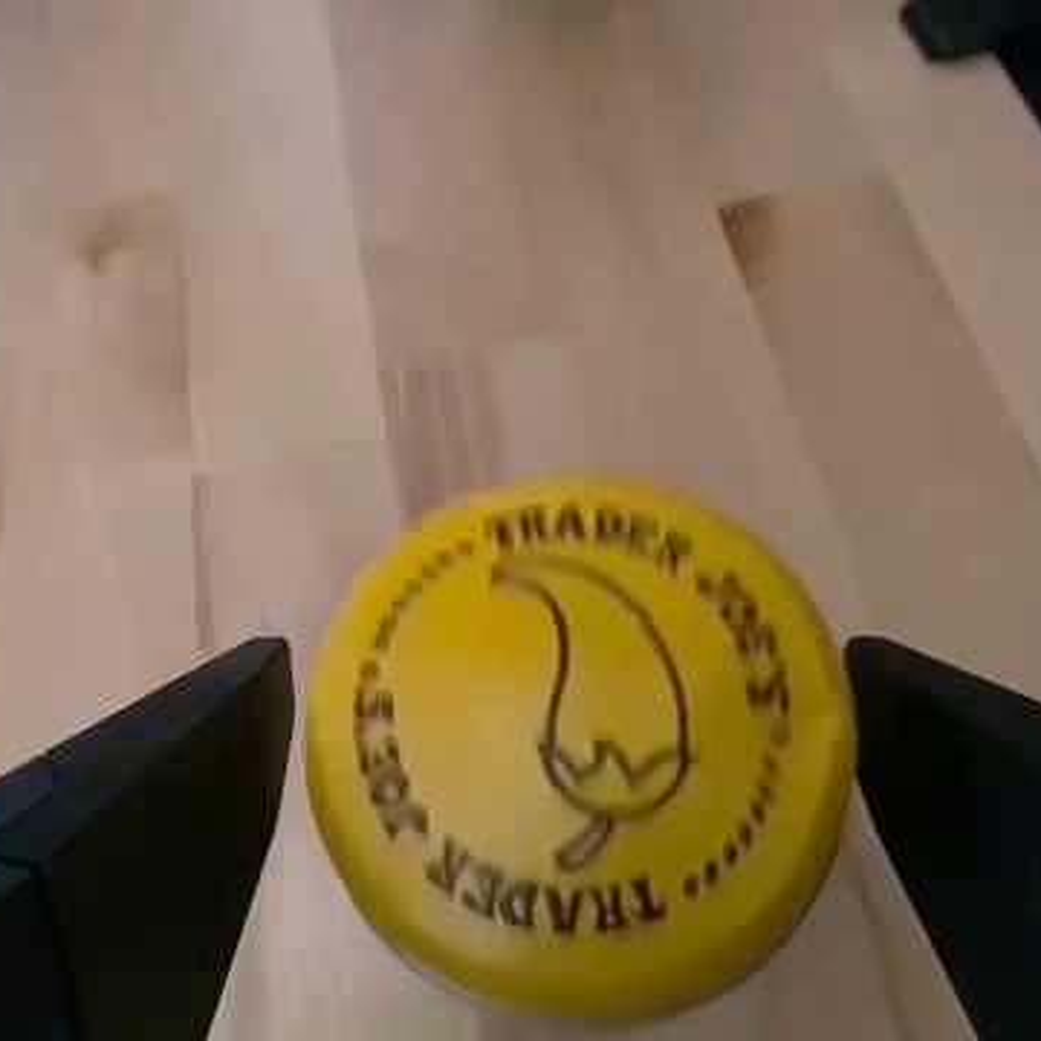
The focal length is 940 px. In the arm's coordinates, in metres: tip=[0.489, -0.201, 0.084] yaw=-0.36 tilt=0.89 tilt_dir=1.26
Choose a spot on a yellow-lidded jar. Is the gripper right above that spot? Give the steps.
Yellow-lidded jar: at (576, 744)
Going straight down, the gripper lands at: (562, 693)
Error right in the image ~ 0.001 m
Error up in the image ~ -0.016 m
Image right, in the arm's axes = (cos(yaw), sin(yaw)) = (cos(-0.36), sin(-0.36)) = (0.936, -0.352)
Image up, in the arm's axes = (-sin(yaw), cos(yaw)) = (0.352, 0.936)
Move = error right * image right + error up * image up = 0.001 * (0.936, -0.352) + (-0.016) * (0.352, 0.936) = (-0.005, -0.015) m
Goal = tip + move = (0.489, -0.201) + (-0.005, -0.015) = (0.484, -0.216) m
Distance to move = sqrt((-0.005)**2 + (-0.015)**2) = 0.016 m
Lined up (within 0.02 m)? 0.016 < 0.02, so yes
